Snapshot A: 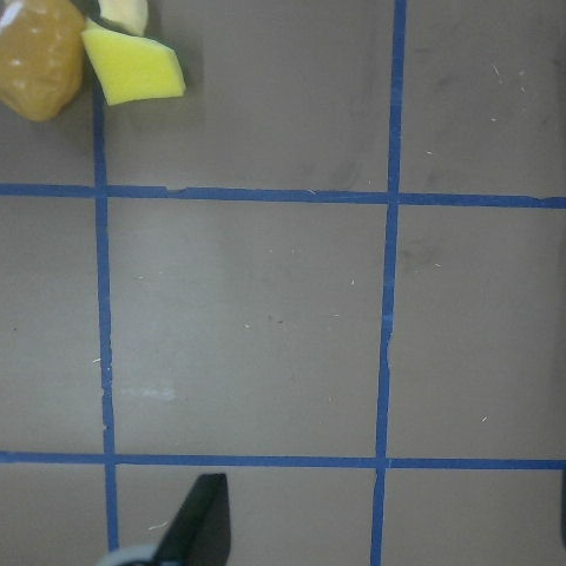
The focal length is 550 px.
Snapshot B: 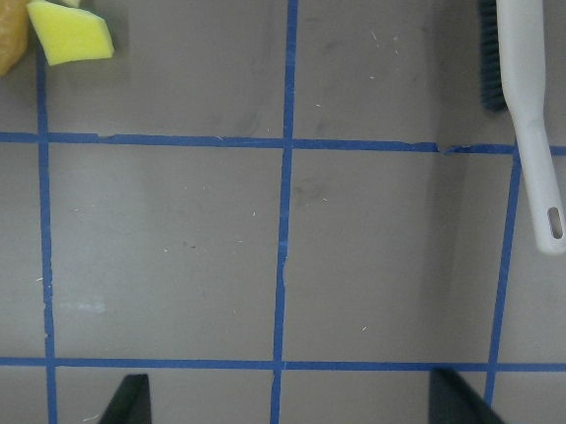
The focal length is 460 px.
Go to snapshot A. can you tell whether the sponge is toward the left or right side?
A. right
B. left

B. left

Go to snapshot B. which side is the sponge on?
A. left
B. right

A. left

